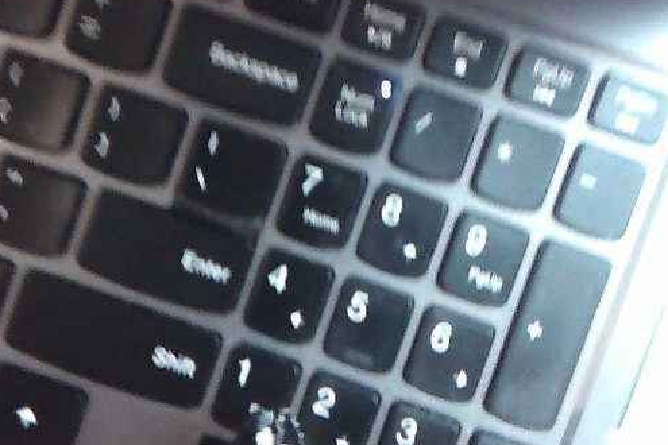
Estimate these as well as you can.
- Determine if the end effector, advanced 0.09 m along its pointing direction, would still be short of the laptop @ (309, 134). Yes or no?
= No
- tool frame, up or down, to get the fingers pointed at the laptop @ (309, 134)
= Up
